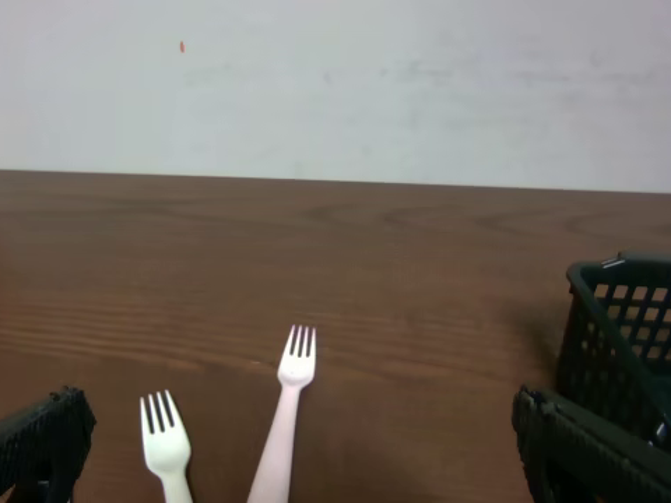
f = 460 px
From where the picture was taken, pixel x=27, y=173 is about 23.7 inches away.
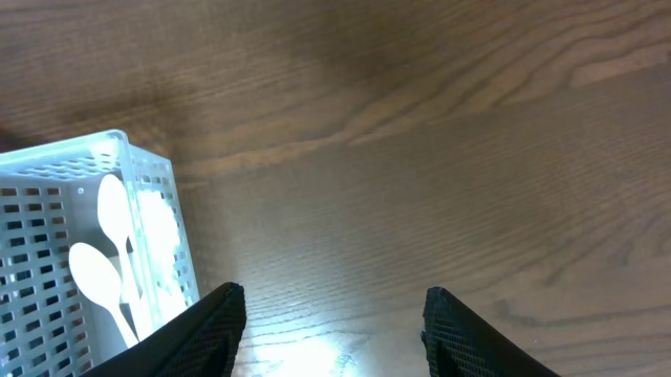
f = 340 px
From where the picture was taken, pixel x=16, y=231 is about 10.5 inches away.
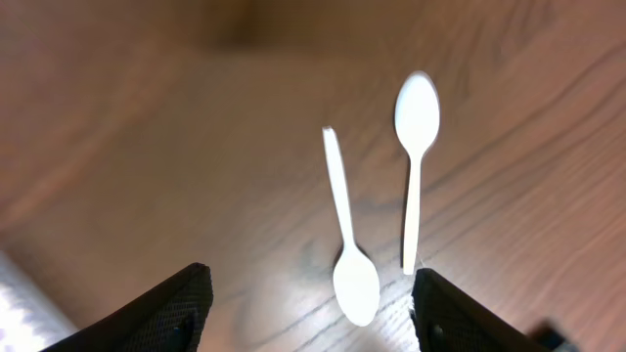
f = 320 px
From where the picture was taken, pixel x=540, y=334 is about 11.2 inches away.
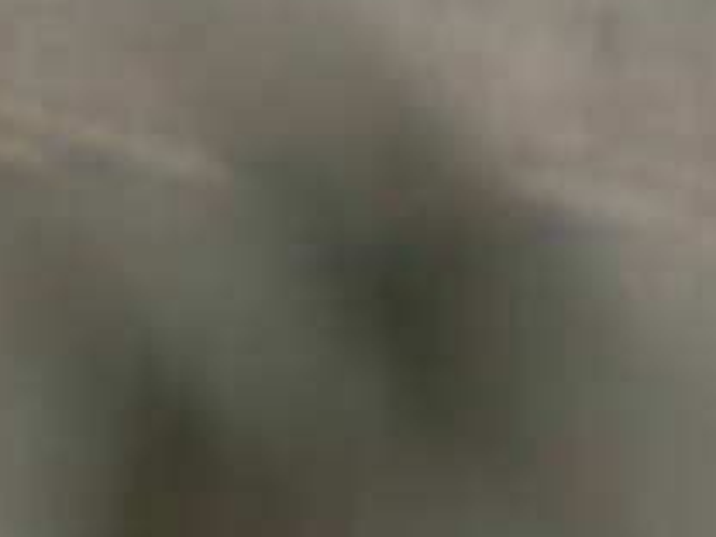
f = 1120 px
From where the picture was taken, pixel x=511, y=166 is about 13.2 inches away.
